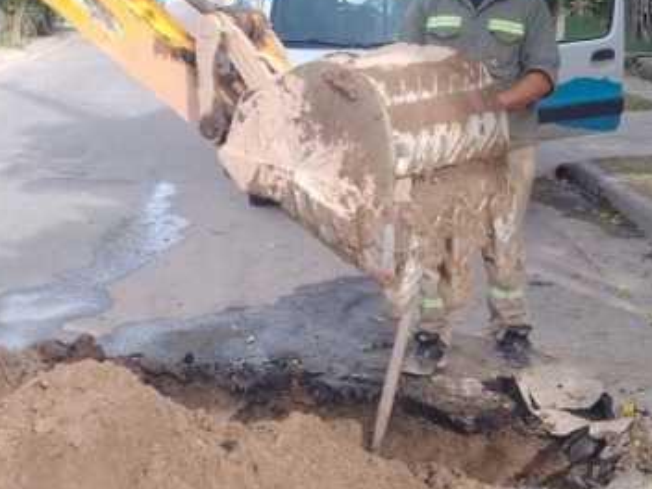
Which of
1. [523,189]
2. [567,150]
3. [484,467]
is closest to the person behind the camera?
[484,467]

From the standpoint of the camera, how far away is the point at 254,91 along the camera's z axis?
4.38 metres

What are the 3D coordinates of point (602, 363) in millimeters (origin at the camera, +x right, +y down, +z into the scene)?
(1261, 547, 6248)

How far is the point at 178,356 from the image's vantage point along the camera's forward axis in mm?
6307

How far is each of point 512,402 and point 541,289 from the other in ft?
7.69

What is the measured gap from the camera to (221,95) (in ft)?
14.6

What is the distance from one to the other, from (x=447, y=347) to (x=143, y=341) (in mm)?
1536

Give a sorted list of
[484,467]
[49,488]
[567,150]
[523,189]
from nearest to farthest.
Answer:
[49,488], [484,467], [523,189], [567,150]

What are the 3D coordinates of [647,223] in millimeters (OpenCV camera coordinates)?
(2130, -143, 9107)

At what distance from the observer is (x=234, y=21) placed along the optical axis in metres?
4.49

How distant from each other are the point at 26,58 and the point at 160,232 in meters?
17.7

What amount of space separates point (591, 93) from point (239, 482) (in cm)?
687

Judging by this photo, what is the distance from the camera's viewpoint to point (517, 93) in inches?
225

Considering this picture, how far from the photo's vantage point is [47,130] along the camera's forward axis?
14.7 meters

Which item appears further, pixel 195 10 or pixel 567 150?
pixel 567 150

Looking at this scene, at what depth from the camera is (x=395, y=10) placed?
416 inches

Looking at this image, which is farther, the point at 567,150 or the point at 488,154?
the point at 567,150

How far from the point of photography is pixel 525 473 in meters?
4.93

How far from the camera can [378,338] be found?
6.50 m

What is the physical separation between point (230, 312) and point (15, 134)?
806cm

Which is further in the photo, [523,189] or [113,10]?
[523,189]

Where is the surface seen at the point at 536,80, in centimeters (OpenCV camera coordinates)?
(89, -70, 581)

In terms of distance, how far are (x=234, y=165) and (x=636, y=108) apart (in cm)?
1109
